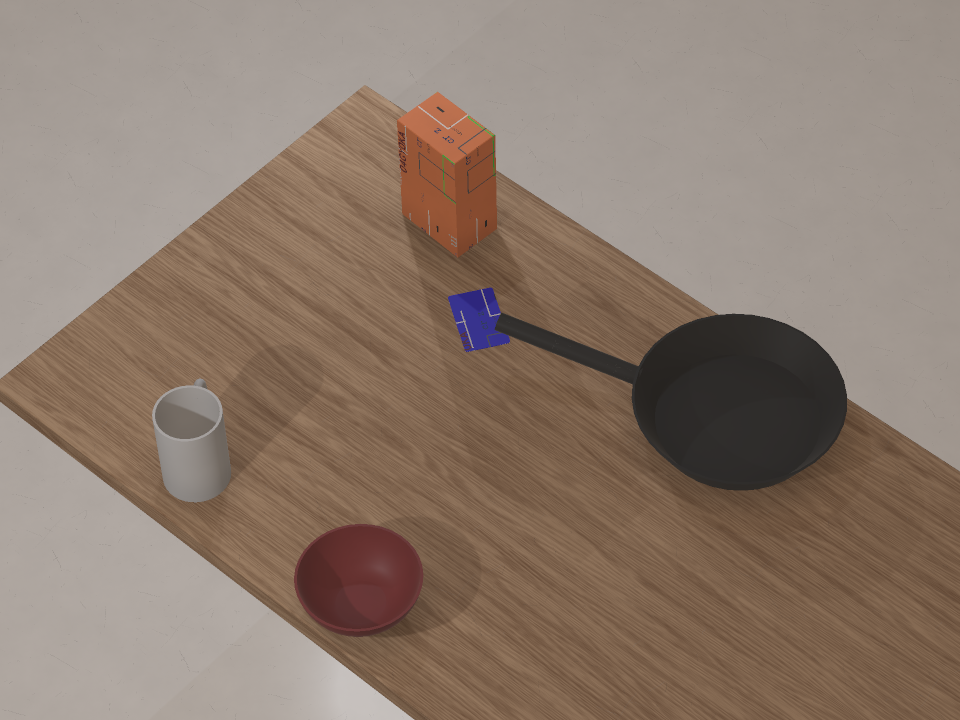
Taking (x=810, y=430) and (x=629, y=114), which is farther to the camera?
(x=629, y=114)

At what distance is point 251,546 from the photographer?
3219 millimetres

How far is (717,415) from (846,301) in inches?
44.75

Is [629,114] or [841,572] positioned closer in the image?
[841,572]

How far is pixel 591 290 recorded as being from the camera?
343.6cm

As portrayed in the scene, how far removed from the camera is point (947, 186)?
14.908ft

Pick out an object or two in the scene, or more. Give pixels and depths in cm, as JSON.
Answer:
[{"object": "mug", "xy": [192, 442], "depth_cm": 317.2}, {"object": "pan", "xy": [724, 396], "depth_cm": 333.1}]

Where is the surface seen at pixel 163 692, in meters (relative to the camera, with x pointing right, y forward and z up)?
(-0.430, 4.001, -0.452)

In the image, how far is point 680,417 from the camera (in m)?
3.314

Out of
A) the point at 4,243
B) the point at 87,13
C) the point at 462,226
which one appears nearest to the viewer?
the point at 462,226

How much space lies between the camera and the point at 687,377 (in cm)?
334.9

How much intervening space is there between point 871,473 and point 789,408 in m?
0.123

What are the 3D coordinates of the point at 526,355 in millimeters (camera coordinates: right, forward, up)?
(53, 3378, 5)

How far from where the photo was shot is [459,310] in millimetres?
3420

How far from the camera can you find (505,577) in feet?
10.460

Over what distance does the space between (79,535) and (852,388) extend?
1.139 metres

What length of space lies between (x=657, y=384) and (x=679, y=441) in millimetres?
77

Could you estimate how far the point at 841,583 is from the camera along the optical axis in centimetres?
317.6
